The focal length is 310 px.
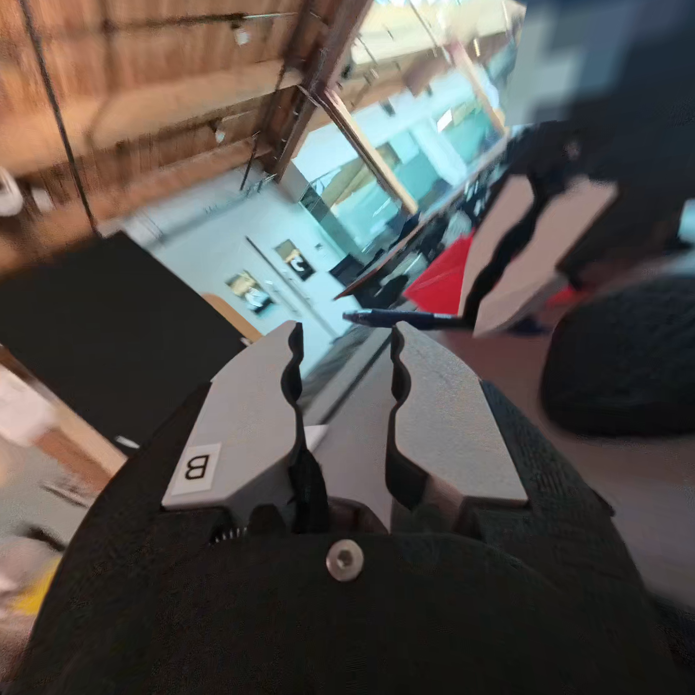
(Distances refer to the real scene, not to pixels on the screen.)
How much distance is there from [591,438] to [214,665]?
269 mm

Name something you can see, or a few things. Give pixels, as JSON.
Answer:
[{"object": "pen", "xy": [398, 318]}]

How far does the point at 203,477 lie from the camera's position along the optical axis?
2.60 inches

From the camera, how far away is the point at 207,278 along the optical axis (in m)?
4.85

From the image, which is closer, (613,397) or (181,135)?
(613,397)

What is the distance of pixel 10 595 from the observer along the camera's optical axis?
1.54 meters

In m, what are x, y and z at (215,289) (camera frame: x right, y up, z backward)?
(-2.099, 0.904, -4.885)

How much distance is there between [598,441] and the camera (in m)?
0.22

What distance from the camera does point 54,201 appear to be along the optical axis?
3.35m

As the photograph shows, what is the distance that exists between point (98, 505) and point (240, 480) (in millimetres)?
27

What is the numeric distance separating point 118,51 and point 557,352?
13.169ft

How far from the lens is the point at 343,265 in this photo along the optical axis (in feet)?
11.44

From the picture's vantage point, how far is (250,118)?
4628 mm

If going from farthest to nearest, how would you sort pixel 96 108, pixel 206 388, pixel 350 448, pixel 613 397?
1. pixel 96 108
2. pixel 350 448
3. pixel 613 397
4. pixel 206 388

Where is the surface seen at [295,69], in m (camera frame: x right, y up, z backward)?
(-0.710, 3.728, -4.170)

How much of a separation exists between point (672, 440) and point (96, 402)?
0.70 meters

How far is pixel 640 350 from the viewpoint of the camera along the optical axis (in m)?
0.23

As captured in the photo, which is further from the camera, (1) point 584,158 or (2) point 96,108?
(2) point 96,108
